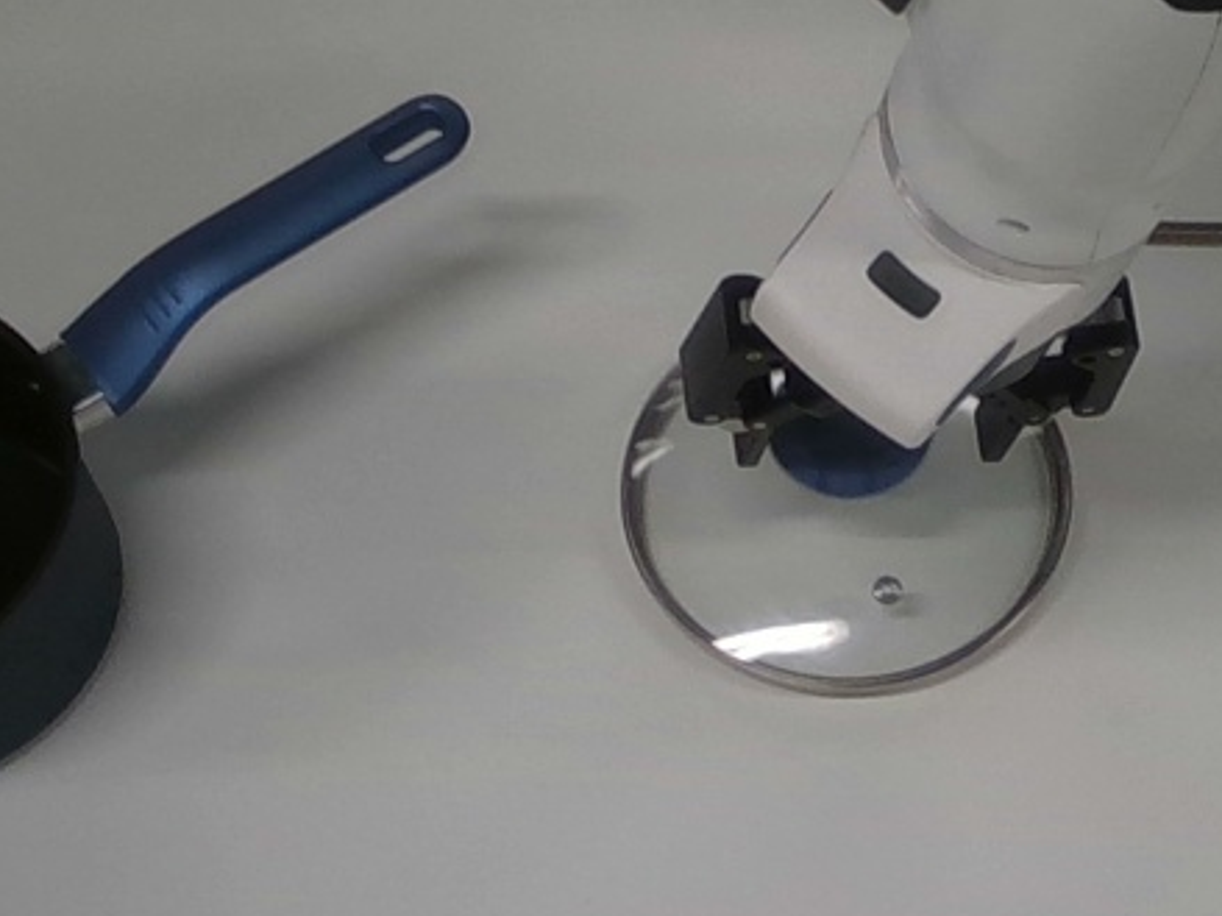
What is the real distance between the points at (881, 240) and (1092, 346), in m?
0.156
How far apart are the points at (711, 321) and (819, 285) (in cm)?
12.6
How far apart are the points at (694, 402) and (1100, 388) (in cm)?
14.0
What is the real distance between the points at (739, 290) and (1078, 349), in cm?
11.9
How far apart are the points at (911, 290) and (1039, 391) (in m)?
0.181
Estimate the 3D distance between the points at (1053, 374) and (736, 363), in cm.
12.8
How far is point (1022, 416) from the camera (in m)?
0.874
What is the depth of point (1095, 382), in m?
0.854
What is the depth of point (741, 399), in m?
0.841
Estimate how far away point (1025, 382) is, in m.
0.853
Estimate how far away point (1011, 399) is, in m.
0.846
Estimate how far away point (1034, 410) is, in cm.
86.8
